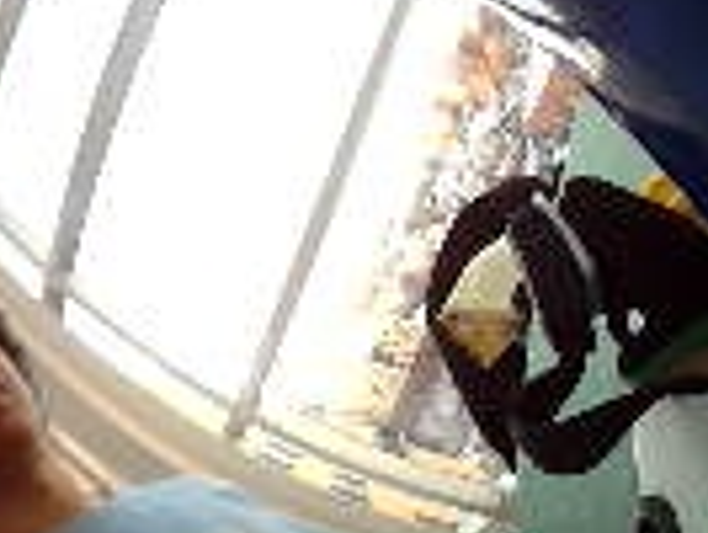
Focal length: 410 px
point (247, 466)-point (481, 375) closer to camera: point (481, 375)
distance from camera to point (220, 455) (cm): 158.9
point (497, 439) observed depth (cm): 77.9
camera-to-point (220, 471) distance (cm): 152.0
sensor-to-point (476, 322) distance (cm): 83.7
point (497, 365) range from camera (cm): 82.2
